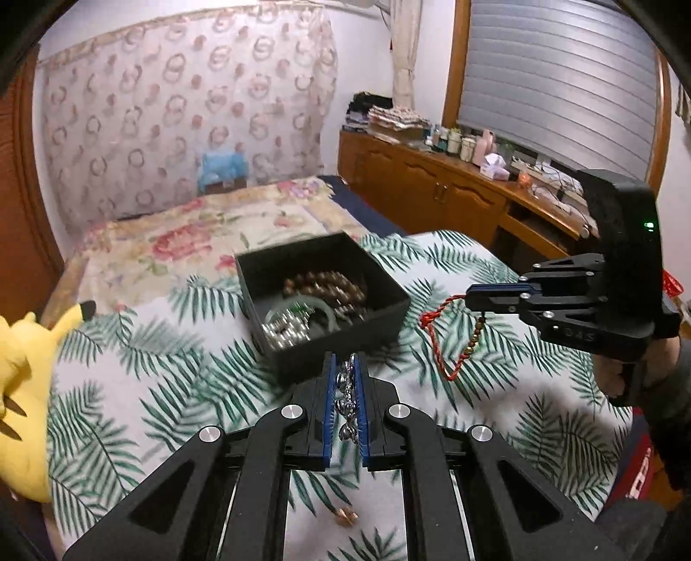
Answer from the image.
Weighing the spot at pixel (486, 352) against the spot at pixel (456, 196) for camera distance, the nearer is the spot at pixel (486, 352).
Of the two, the spot at pixel (314, 67) and the spot at pixel (312, 218), the farther is the spot at pixel (314, 67).
The real-world distance between the spot at pixel (314, 67) and the spot at pixel (493, 237) is approximately 175.5 centimeters.
In this image, the depth of the spot at pixel (261, 295) is roughly 28.5 centimeters.
The distance between the lens and the spot at pixel (374, 405) is 8.5 centimeters.
The distance of the spot at pixel (312, 218) from the spot at pixel (374, 405) is about 106.0 centimeters.
The spot at pixel (456, 196) and the spot at pixel (486, 352) are 125.1 centimeters apart.
Looking through the camera, the spot at pixel (493, 237) is about 115.8 centimeters away.
